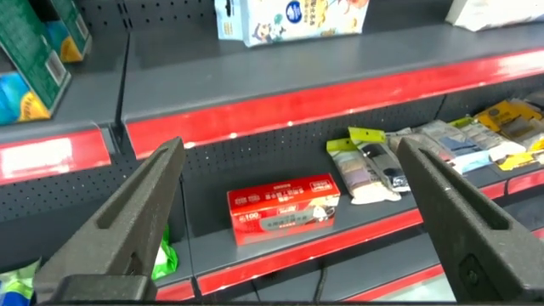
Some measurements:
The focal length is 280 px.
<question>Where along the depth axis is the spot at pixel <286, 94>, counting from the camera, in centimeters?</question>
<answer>34.0 cm.</answer>
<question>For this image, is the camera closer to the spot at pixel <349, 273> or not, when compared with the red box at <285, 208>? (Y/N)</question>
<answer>N.</answer>
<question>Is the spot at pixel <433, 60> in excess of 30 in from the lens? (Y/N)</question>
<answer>N.</answer>
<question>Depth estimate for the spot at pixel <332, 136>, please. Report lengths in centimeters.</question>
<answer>86.2 cm.</answer>
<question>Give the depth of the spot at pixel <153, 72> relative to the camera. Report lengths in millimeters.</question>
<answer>386 mm.</answer>
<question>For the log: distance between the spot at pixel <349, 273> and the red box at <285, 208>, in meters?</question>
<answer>0.563 m.</answer>
